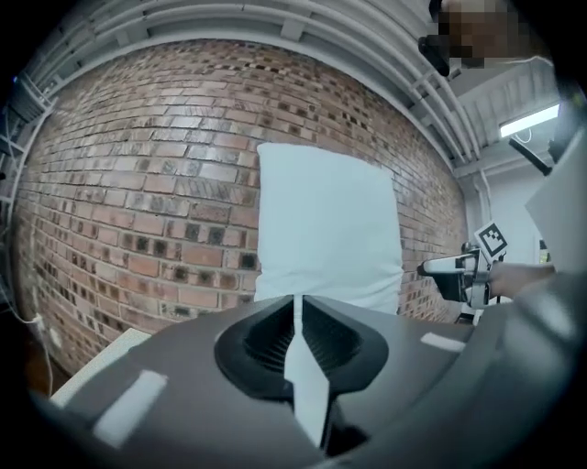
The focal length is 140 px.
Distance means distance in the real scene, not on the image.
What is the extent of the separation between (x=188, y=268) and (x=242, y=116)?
53.3 centimetres

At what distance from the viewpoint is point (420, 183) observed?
2.494 ft

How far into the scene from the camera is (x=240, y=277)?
0.37 metres

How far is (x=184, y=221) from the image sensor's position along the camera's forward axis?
1.069 ft

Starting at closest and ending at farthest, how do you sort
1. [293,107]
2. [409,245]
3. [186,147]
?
1. [186,147]
2. [293,107]
3. [409,245]

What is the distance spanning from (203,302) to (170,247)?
18.0 centimetres

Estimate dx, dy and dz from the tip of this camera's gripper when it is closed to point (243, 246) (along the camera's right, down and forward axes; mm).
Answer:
(-153, -7, 265)

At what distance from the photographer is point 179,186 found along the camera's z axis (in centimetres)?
32.4

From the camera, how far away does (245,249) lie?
1.236ft

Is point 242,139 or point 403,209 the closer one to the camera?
point 242,139

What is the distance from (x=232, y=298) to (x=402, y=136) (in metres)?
1.39

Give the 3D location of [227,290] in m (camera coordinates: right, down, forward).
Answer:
(-0.189, 0.171, 0.350)

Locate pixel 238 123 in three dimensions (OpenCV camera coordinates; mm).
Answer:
(-196, -375, 392)

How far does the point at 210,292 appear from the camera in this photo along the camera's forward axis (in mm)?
334

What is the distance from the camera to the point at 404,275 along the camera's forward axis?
60.6 centimetres

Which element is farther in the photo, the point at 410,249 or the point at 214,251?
the point at 410,249

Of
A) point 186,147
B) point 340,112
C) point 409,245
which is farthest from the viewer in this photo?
point 409,245

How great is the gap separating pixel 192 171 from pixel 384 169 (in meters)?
0.83

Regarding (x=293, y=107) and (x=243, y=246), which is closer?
(x=243, y=246)

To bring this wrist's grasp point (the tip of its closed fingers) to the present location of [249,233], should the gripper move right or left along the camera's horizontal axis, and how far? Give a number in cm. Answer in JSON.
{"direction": "left", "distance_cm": 13.7}

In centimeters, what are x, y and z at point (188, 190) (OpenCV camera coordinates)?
(-30.7, -11.7, 33.3)

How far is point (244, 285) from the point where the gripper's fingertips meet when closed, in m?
0.32

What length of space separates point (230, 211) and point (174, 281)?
0.26m

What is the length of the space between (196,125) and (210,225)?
0.36 meters

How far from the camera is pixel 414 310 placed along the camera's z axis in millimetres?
642

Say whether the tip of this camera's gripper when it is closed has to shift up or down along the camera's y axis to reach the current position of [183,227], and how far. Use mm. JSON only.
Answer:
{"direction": "up", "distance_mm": 61}

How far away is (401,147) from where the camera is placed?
0.72m
